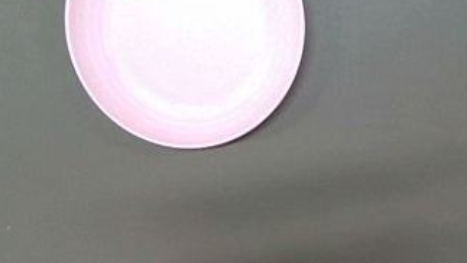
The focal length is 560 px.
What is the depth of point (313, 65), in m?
0.479
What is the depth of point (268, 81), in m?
0.469
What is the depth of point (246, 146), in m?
0.499
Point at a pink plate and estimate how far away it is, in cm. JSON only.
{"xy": [184, 22], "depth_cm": 46.8}
